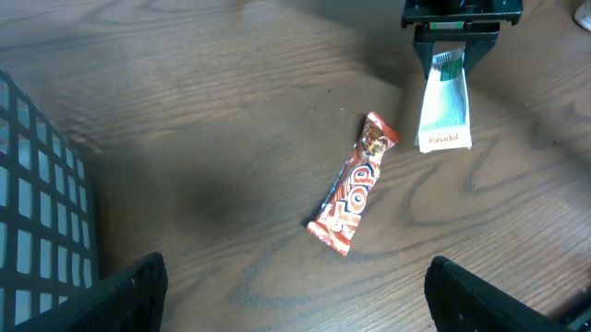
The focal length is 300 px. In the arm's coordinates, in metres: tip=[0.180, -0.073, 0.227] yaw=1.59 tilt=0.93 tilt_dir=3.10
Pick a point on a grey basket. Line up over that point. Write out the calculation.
Grey basket: at (48, 238)
Going straight down, the gripper lands at: (276, 304)
Offset right in the picture ≈ -0.164 m
Offset up in the picture ≈ 0.035 m
Picture right, in the arm's axes = (cos(yaw), sin(yaw)) = (cos(1.59), sin(1.59)) = (-0.019, 1.000)
Picture up, in the arm's axes = (-sin(yaw), cos(yaw)) = (-1.000, -0.019)
Move = offset right · picture right + offset up · picture up = -0.164 · (-0.019, 1.000) + 0.035 · (-1.000, -0.019) = (-0.032, -0.165) m
Target = tip + move = (0.180, -0.073) + (-0.032, -0.165) = (0.148, -0.238) m
Distance to move = √((-0.032)² + (-0.165)²) = 0.168 m
Lined up before the move (within 0.02 m)? 0.168 ≥ 0.02, so no
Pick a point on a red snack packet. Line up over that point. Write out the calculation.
Red snack packet: at (333, 225)
Going straight down, the gripper lands at: (276, 304)
Offset right in the picture ≈ 0.062 m
Offset up in the picture ≈ 0.082 m
Picture right, in the arm's axes = (cos(yaw), sin(yaw)) = (cos(1.59), sin(1.59)) = (-0.019, 1.000)
Picture up, in the arm's axes = (-sin(yaw), cos(yaw)) = (-1.000, -0.019)
Move = offset right · picture right + offset up · picture up = 0.062 · (-0.019, 1.000) + 0.082 · (-1.000, -0.019) = (-0.083, 0.060) m
Target = tip + move = (0.180, -0.073) + (-0.083, 0.060) = (0.097, -0.013) m
Distance to move = √((-0.083)² + 0.060²) = 0.102 m
Lined up before the move (within 0.02 m)? 0.102 ≥ 0.02, so no
